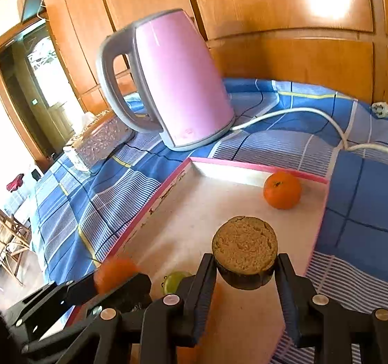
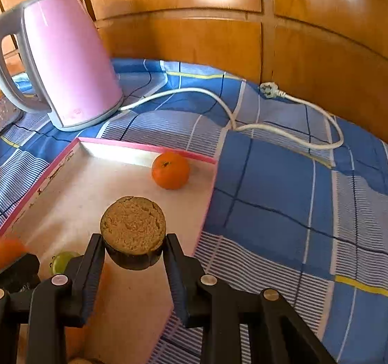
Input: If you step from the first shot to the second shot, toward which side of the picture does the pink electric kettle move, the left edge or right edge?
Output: left edge
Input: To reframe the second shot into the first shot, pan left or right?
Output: left
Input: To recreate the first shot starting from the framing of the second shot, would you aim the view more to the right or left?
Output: left
